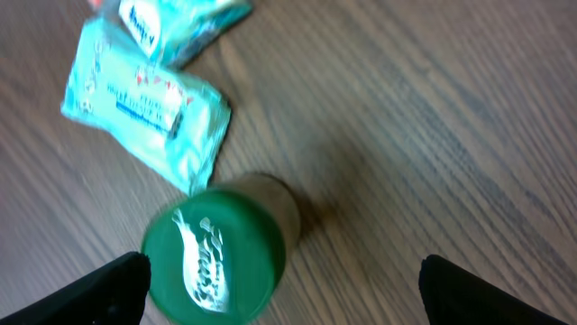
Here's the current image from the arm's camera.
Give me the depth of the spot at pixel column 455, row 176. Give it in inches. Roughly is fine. About 7 inches.
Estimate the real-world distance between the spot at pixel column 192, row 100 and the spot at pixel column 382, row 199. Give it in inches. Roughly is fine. About 6 inches.
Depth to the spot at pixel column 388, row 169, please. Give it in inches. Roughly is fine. About 8 inches.
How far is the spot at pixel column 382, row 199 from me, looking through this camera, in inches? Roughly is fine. About 8 inches.
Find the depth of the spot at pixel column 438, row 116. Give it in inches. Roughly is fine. About 7 inches.
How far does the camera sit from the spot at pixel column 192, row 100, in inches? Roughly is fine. About 7 inches.
